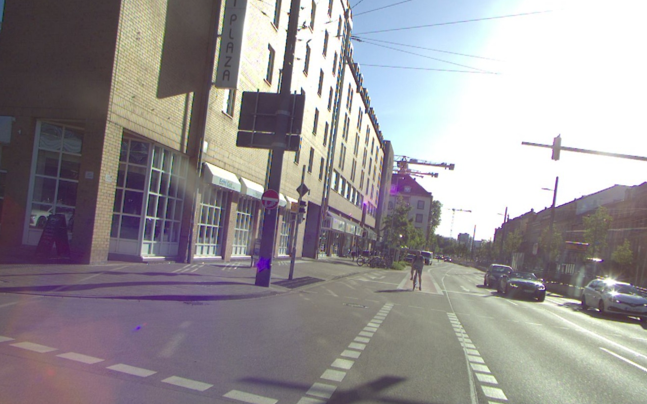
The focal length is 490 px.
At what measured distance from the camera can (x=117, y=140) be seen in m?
13.8

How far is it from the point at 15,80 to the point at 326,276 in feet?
49.4

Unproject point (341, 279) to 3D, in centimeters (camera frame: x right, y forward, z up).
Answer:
(93, 2513, -387)

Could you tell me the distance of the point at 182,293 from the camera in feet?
35.6

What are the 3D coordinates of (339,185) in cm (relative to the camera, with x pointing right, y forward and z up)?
(151, 4792, 150)

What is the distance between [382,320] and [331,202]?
33546mm

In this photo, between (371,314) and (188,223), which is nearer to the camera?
(371,314)

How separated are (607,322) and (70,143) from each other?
63.9ft

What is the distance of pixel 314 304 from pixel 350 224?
136ft

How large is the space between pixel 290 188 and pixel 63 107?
1818 cm

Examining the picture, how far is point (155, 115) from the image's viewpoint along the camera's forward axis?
15.6m

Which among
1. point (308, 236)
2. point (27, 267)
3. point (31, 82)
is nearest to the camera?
point (27, 267)

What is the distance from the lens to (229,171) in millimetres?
21533

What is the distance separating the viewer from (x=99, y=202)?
1322 cm

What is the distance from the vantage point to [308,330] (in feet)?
28.9

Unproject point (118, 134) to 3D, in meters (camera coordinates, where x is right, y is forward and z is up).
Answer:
(-5.80, 13.76, 1.84)

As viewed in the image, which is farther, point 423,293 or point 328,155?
point 328,155

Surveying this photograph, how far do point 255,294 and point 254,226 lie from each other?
43.5 feet

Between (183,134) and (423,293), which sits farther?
(423,293)

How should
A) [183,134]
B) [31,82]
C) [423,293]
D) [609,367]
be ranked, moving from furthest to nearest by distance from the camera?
[423,293], [183,134], [31,82], [609,367]

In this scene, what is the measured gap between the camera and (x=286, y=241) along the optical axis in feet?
107

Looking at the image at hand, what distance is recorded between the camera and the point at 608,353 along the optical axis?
10480mm

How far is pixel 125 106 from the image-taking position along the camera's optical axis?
46.0 feet
